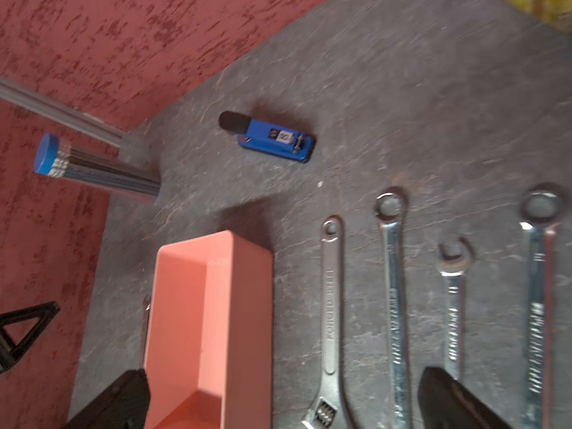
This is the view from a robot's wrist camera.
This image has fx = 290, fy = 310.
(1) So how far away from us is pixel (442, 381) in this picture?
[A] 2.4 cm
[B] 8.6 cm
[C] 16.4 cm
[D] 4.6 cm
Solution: [B] 8.6 cm
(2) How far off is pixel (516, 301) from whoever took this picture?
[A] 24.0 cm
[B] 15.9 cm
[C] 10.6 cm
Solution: [A] 24.0 cm
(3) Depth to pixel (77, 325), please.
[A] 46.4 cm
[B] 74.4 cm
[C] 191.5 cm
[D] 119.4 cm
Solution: [B] 74.4 cm
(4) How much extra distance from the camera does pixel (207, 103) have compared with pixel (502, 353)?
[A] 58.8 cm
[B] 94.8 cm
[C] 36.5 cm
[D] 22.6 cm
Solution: [C] 36.5 cm
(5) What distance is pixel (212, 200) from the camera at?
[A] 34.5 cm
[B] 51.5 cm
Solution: [B] 51.5 cm
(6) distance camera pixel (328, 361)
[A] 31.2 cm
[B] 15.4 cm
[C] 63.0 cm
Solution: [A] 31.2 cm
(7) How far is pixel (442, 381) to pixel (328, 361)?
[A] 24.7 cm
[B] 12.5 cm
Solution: [A] 24.7 cm
